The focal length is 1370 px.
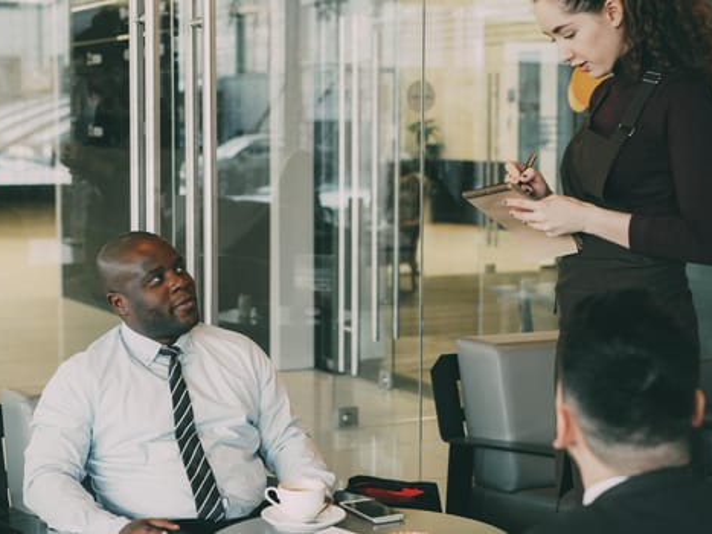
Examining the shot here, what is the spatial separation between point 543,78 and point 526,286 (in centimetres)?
106

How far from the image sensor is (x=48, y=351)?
536 cm

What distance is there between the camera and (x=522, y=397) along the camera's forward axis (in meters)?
5.00

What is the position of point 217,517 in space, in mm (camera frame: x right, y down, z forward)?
(-364, 658, 3599)

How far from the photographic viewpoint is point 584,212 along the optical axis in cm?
321

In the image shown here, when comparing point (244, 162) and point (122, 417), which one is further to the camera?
point (244, 162)

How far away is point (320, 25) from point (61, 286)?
5.61ft

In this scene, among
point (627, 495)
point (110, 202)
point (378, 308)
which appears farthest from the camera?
point (378, 308)

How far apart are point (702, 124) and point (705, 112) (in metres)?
0.04

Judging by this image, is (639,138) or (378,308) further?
(378,308)

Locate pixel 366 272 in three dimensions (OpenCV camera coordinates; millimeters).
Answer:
(50, 25, 6469)

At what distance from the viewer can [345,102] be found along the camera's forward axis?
620 centimetres

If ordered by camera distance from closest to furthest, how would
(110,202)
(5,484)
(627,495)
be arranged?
1. (627,495)
2. (5,484)
3. (110,202)

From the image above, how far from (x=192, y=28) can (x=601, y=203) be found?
229cm

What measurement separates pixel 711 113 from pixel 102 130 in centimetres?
266

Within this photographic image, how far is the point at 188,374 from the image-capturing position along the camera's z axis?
149 inches

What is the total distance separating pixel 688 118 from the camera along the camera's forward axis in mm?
3183

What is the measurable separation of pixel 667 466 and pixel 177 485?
6.52 ft

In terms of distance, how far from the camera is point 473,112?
22.1 ft

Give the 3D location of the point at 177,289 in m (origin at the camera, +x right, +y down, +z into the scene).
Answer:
(-0.49, 0.06, 3.74)

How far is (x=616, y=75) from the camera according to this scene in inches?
130

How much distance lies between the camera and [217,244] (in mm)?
5256

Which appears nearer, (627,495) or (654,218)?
(627,495)
